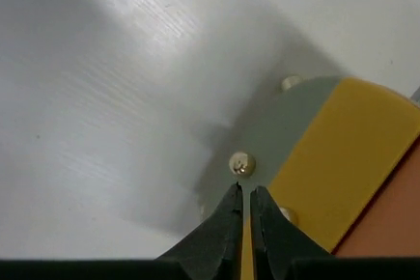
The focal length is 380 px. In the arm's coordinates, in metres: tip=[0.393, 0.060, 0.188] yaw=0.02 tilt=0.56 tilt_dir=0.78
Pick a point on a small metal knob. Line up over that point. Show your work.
Small metal knob: at (242, 162)
Where the gripper would land: (145, 59)
Error right in the image ≈ 0.059 m
Error up in the image ≈ -0.082 m
Image right, in the arm's axes = (cos(yaw), sin(yaw)) = (cos(0.02), sin(0.02)) = (1.000, 0.020)
Image up, in the arm's axes = (-sin(yaw), cos(yaw)) = (-0.020, 1.000)
Move = error right · image right + error up · image up = 0.059 · (1.000, 0.020) + (-0.082) · (-0.020, 1.000) = (0.061, -0.081) m
New position = tip + move = (0.393, 0.060) + (0.061, -0.081) = (0.454, -0.021) m
Distance to move = √(0.061² + (-0.081)²) = 0.101 m
Lined up before the move (within 0.02 m)? 0.101 ≥ 0.02, so no
